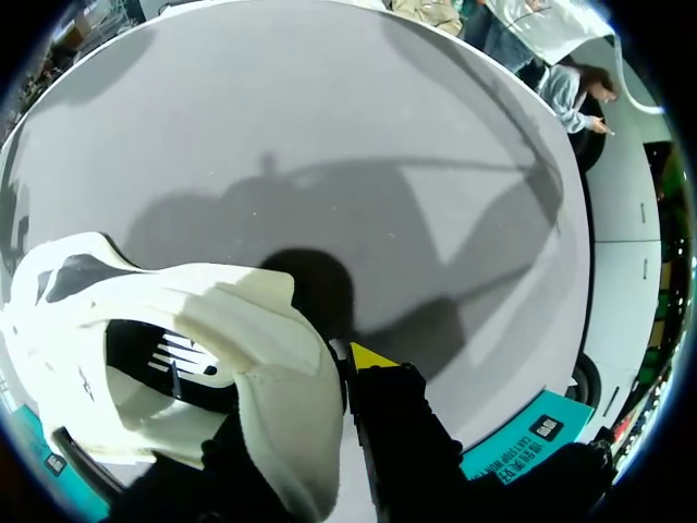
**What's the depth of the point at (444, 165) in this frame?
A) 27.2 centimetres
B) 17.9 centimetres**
B

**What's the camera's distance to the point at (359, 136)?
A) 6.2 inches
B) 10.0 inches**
A

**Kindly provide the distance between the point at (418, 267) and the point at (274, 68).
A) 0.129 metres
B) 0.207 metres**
B

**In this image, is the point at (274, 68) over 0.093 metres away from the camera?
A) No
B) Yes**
B

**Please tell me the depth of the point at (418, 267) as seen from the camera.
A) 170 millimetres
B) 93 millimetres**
A

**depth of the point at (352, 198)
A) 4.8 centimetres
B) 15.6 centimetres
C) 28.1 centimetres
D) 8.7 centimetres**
B

